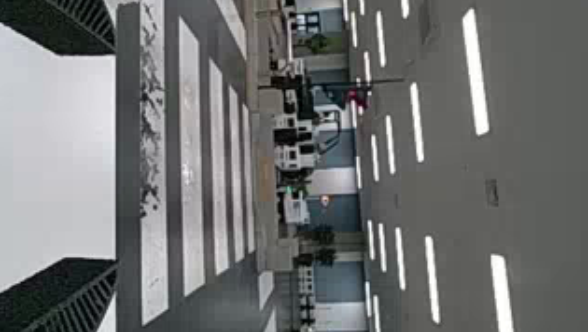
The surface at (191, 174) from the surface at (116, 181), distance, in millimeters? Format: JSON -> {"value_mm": 1291}
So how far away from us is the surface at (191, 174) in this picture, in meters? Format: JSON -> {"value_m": 3.365}
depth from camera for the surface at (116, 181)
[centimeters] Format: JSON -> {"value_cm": 207.6}
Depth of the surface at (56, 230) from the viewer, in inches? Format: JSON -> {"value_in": 60.6}
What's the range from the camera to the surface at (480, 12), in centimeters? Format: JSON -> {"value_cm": 396.5}
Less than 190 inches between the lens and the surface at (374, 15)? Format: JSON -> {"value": false}
